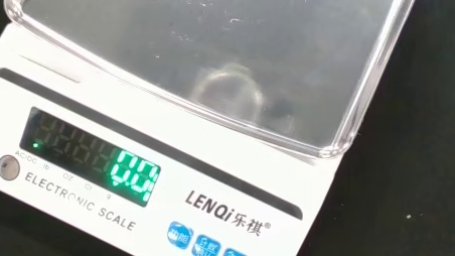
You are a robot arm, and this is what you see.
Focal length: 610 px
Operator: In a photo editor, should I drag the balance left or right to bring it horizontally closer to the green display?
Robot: left
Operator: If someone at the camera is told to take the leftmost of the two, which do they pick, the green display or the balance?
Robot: the green display
